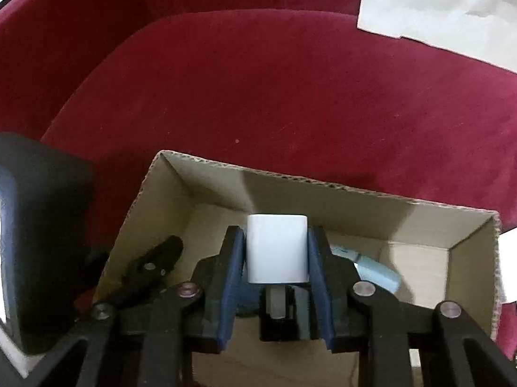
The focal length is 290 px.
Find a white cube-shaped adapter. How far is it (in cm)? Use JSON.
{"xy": [276, 239], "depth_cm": 11.4}
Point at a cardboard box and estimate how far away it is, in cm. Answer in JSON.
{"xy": [441, 248], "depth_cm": 17.5}
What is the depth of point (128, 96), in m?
0.31
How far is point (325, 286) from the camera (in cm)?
8.2
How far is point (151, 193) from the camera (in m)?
0.17
